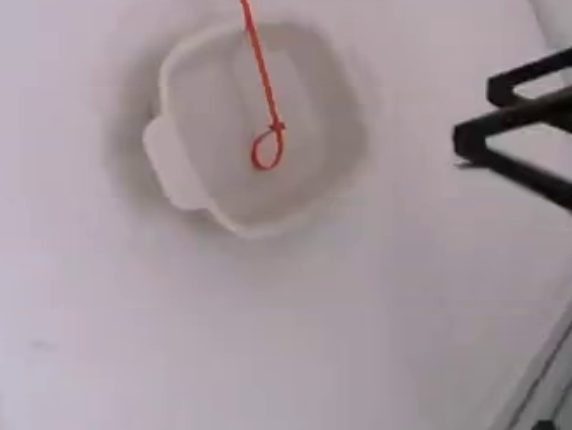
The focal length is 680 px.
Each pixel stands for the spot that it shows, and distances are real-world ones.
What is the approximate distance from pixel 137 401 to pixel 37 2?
9.81 inches

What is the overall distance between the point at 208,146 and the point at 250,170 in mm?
39

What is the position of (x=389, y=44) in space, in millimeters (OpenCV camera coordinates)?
(103, -171, 662)

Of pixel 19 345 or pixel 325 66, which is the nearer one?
pixel 19 345

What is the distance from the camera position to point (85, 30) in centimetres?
43.0

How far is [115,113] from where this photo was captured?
43.4cm

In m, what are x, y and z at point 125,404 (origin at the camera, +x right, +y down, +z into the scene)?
(-0.092, 0.109, 0.403)

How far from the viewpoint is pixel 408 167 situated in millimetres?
640

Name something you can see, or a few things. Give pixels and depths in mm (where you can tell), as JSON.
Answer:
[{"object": "red cable tie", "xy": [267, 91]}, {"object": "white dish", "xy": [179, 169], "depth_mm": 409}]

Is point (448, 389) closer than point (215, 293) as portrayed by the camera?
No

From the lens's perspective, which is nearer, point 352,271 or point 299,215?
point 299,215

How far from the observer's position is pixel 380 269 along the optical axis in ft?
1.914

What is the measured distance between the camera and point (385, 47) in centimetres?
65.6

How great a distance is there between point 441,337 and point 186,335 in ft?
0.900

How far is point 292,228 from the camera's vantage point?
0.521m

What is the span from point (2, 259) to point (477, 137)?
0.837 feet

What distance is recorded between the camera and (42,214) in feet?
1.278

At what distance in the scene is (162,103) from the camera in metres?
0.410
